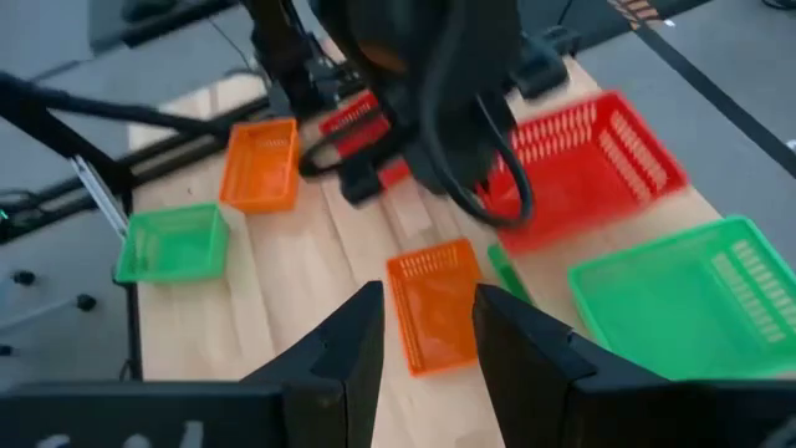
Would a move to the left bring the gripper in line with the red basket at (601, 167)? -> no
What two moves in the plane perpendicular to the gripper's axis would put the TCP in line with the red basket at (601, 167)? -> right by 214 mm / down by 37 mm
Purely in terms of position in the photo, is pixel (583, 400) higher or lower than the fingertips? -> lower
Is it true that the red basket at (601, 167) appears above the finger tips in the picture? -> yes
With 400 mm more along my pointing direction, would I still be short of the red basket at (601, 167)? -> no
